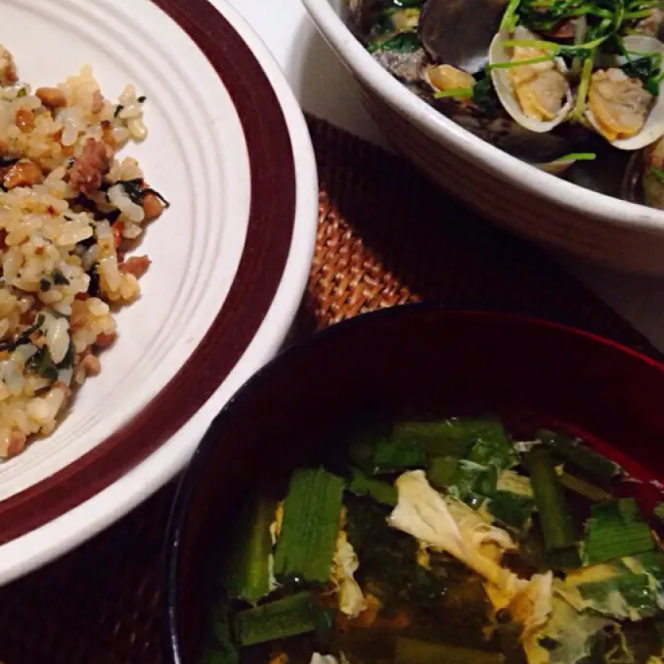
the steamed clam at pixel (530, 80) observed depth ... 0.394 m
